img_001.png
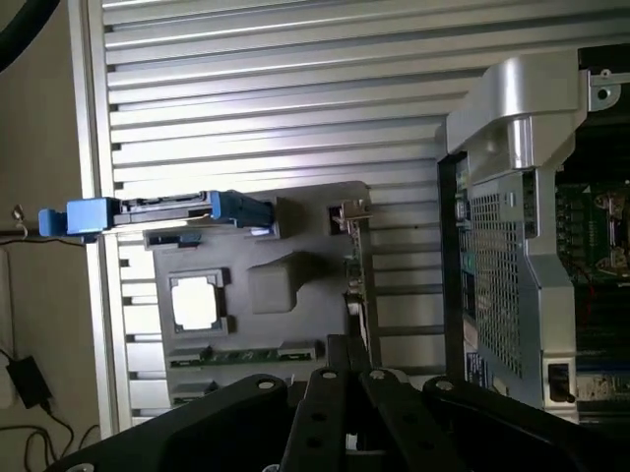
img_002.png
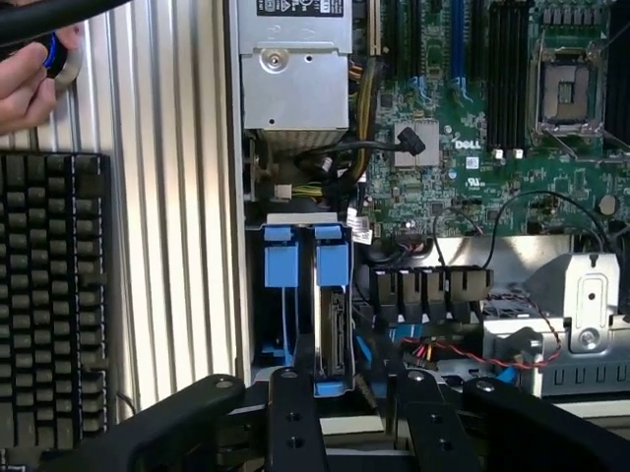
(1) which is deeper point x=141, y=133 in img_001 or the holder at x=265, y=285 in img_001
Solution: Point x=141, y=133 in img_001
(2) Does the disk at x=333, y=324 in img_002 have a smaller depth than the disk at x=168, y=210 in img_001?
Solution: No
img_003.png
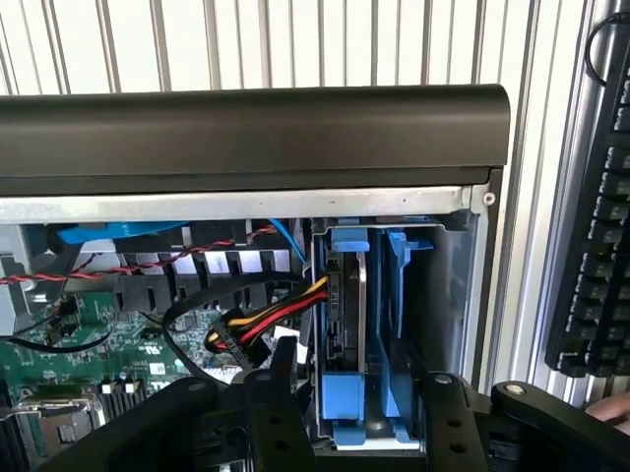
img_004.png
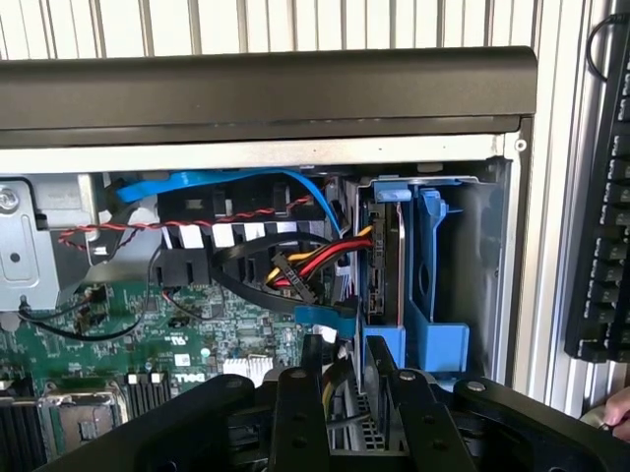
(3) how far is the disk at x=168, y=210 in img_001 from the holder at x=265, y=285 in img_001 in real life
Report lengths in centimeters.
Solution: Approx. 7.2 cm
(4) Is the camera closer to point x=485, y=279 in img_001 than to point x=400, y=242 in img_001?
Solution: Yes
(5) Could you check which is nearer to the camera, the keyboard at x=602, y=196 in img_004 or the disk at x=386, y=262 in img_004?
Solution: The disk
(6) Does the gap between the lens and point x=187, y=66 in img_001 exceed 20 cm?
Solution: Yes
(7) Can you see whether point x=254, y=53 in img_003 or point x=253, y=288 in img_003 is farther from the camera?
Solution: Point x=254, y=53 in img_003
